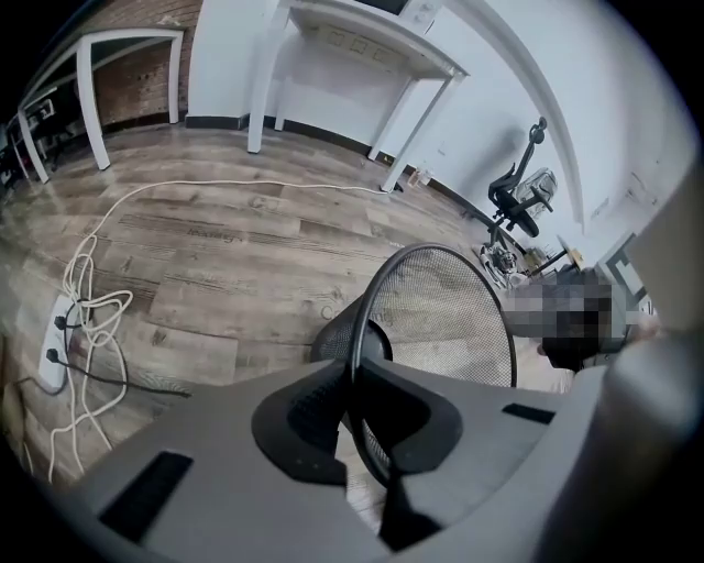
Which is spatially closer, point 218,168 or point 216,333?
point 216,333

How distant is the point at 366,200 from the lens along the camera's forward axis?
75.9 cm

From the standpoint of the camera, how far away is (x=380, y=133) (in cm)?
100.6

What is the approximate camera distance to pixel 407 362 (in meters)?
0.41

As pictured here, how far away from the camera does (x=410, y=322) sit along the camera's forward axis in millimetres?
483

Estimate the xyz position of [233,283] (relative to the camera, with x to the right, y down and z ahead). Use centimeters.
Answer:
(-27.2, 0.9, 34.1)

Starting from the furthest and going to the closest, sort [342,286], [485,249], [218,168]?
[485,249], [218,168], [342,286]

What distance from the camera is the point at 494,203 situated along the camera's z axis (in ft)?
3.72

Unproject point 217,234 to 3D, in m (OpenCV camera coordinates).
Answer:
(-0.368, -0.124, 0.379)

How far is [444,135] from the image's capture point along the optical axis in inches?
38.44

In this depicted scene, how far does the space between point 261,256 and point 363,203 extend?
53.0 cm

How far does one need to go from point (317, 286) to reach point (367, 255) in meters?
0.22

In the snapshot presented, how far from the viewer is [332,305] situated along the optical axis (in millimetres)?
415

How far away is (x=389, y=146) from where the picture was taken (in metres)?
1.09

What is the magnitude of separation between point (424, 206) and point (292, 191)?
0.89 metres

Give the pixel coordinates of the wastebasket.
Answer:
[451,318]

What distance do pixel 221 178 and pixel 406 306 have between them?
32.46 inches

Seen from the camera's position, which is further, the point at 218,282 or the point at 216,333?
the point at 218,282
